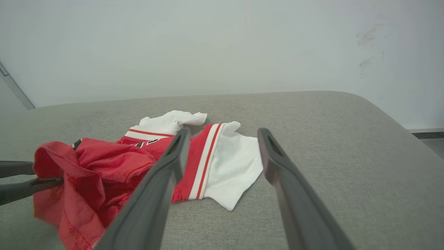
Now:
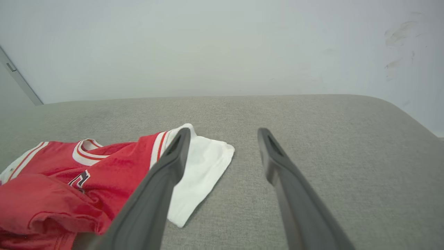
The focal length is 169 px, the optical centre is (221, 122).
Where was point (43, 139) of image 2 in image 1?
[42, 138]
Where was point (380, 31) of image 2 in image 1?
[351, 33]
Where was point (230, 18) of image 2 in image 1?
[216, 24]
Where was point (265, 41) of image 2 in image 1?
[249, 44]
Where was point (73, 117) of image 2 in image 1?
[69, 118]
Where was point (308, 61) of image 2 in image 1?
[289, 62]
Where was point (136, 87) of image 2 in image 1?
[129, 89]
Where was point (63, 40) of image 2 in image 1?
[56, 45]
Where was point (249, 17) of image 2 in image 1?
[233, 22]
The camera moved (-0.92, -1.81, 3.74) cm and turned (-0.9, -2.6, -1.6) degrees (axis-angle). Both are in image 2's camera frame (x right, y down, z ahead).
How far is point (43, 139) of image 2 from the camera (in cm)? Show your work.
Match in image 1: (42, 138)
Lens distortion: too large to triangulate
Depth by eye ≈ 34.0 cm
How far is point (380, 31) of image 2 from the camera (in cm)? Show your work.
Match in image 1: (351, 33)
Lens distortion: too large to triangulate
Depth by eye ≈ 45.6 cm
